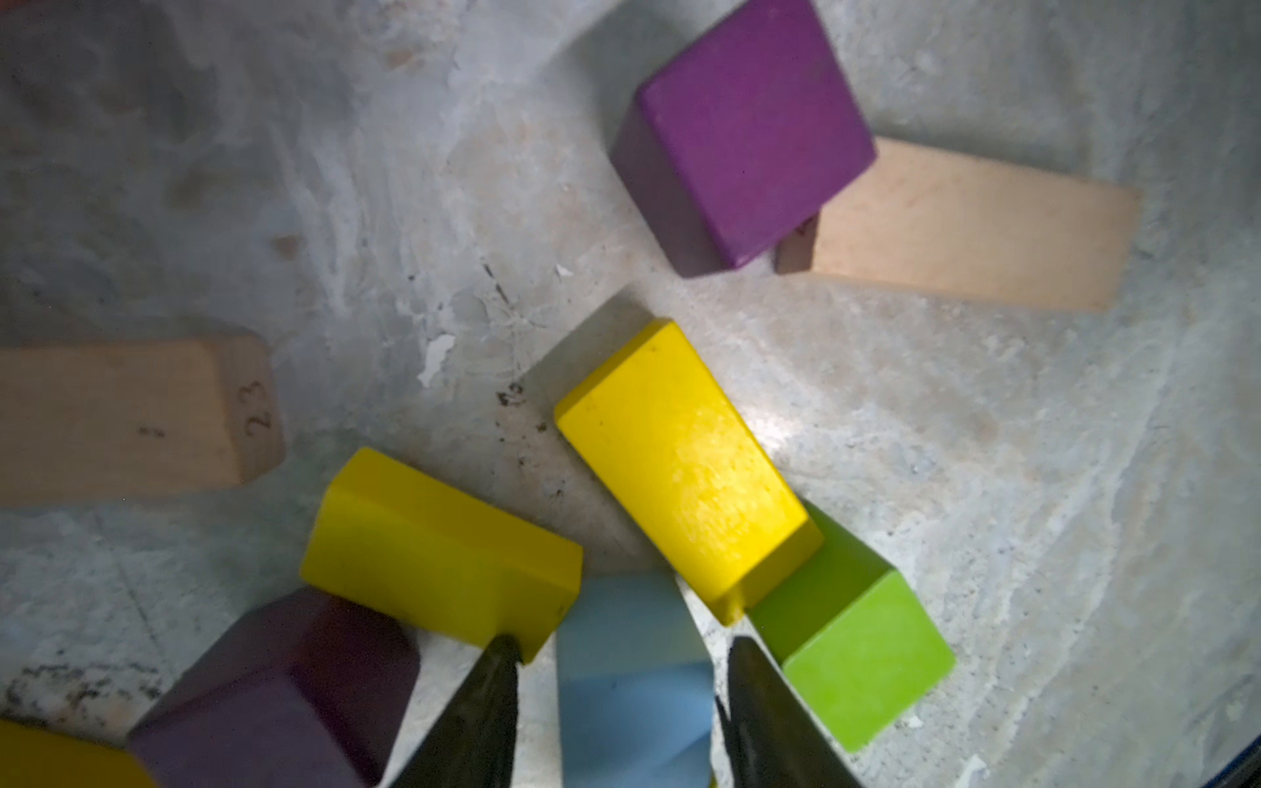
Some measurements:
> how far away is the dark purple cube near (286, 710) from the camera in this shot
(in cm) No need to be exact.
7cm
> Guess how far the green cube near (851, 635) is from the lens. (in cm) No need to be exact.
9cm
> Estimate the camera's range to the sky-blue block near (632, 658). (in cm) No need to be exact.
8cm
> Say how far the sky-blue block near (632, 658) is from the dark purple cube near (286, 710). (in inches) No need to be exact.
2in
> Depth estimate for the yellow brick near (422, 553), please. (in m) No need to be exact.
0.09m
